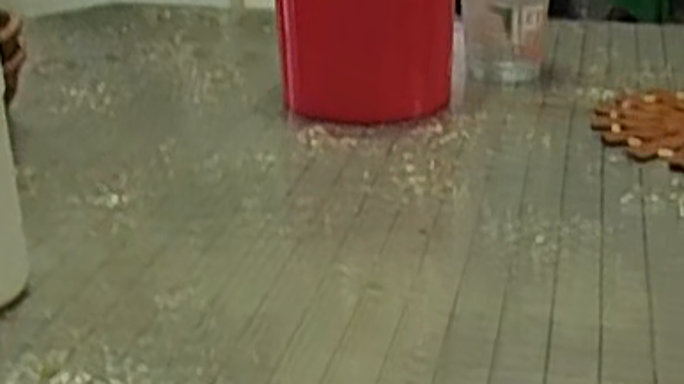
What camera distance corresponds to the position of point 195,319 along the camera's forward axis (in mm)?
578

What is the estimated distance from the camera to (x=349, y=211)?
2.333ft

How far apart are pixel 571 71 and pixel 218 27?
404mm

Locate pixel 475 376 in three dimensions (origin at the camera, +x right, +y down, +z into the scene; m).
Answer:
(0.065, 0.089, 0.514)

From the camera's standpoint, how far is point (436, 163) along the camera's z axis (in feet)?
2.560

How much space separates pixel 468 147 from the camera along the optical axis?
2.643ft

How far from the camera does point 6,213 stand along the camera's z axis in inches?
23.18

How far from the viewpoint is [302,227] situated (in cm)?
68.9

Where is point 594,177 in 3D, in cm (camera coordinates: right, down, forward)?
(17.9, -1.0, 74.8)

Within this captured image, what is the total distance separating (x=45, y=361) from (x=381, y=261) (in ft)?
0.669

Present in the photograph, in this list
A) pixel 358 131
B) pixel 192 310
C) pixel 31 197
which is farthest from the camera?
pixel 358 131

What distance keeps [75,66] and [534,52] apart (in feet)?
1.428

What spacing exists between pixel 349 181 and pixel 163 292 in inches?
7.37

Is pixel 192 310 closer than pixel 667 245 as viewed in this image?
Yes

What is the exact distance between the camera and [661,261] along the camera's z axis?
626mm

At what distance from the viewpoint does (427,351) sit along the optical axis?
1.768ft

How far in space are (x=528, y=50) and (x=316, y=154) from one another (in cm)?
27.4

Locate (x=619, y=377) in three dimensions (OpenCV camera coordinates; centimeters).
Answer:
(13.4, 9.0, 51.0)

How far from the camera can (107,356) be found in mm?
544

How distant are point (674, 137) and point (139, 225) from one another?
15.72 inches

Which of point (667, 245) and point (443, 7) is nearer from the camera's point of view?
point (667, 245)

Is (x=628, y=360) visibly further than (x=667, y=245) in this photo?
No

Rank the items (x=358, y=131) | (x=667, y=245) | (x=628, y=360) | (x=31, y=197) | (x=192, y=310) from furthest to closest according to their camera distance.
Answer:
(x=358, y=131) > (x=31, y=197) > (x=667, y=245) > (x=192, y=310) > (x=628, y=360)
